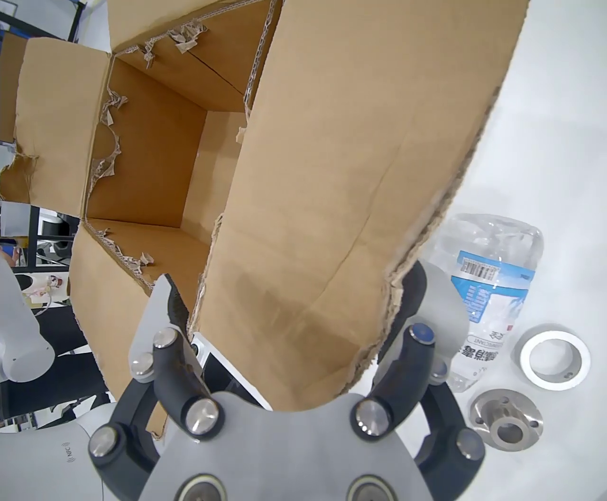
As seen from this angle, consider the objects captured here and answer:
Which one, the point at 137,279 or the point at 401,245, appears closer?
the point at 401,245

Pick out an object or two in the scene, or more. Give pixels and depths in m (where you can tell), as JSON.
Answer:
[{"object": "white table", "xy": [559, 142]}, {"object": "metal ring", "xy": [553, 357]}, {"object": "metal flange", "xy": [506, 420], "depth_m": 0.180}, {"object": "clear water bottle", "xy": [489, 280]}]

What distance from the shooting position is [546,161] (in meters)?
0.176

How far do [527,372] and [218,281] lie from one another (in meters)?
0.255

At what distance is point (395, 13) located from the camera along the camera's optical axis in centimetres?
8.2

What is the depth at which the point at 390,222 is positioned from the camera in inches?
3.56

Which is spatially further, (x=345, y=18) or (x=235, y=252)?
(x=235, y=252)

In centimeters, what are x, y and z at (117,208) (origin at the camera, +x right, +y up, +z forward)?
(-28.6, 6.8, 35.6)

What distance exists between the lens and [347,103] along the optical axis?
0.098m

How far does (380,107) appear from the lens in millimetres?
89

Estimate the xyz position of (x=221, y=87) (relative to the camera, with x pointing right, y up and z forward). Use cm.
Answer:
(-9.9, 21.3, 28.7)

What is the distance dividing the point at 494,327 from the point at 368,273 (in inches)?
5.17

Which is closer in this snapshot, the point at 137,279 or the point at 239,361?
the point at 239,361

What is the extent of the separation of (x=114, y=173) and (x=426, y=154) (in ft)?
1.373

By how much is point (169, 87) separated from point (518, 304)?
0.496 metres

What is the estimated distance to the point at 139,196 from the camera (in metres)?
0.373

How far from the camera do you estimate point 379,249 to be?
0.094 m

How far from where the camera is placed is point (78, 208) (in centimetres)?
32.1
